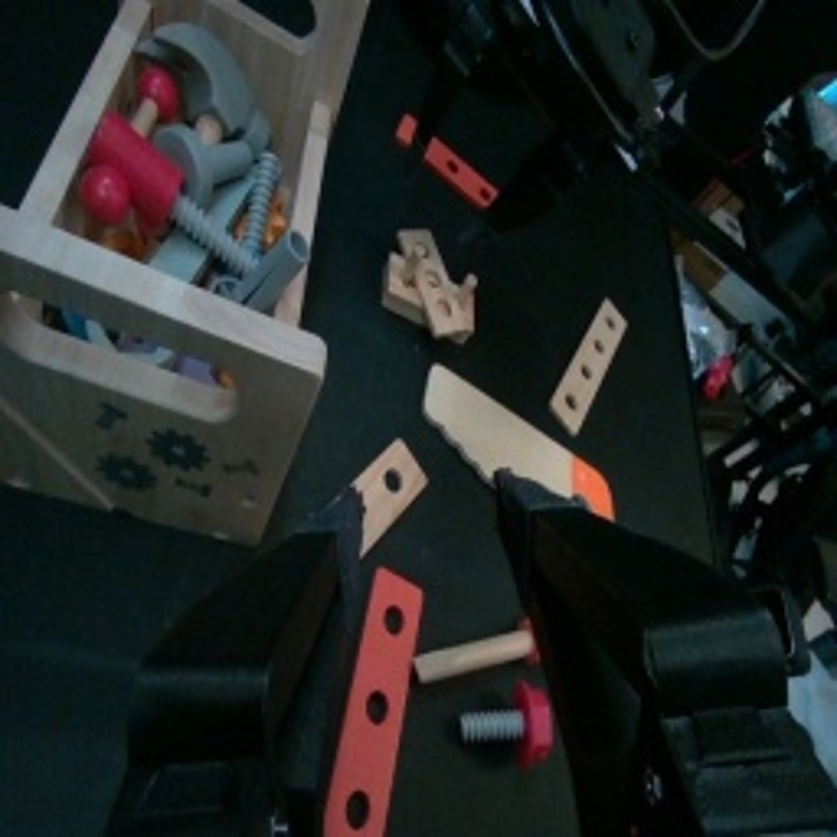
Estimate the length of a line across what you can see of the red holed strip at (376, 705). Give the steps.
Actual span ≈ 3.1 cm
Edges: (346, 701), (404, 710)
Span in the image = √((404 - 346)² + (710 - 701)²) = 59 px
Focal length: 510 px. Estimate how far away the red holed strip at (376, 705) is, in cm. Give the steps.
Distance from the camera = focal length × actual span / span in the image = 510 × 3.1 / 59 = 26.8 cm
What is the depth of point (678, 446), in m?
0.47
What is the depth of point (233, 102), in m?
0.28
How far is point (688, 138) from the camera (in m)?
0.69
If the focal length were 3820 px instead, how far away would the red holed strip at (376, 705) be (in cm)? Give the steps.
Distance from the camera = focal length × actual span / span in the image = 3820 × 3.1 / 59 = 200.7 cm
